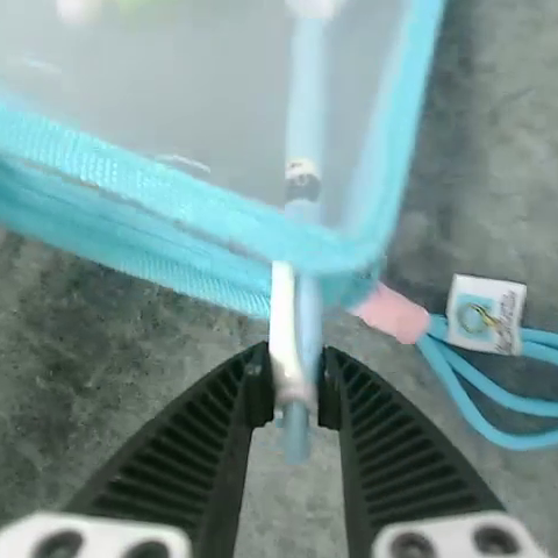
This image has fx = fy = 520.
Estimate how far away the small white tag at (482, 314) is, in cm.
21.4
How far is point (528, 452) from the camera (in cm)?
21.2
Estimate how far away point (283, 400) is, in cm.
12.6
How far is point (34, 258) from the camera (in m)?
0.212
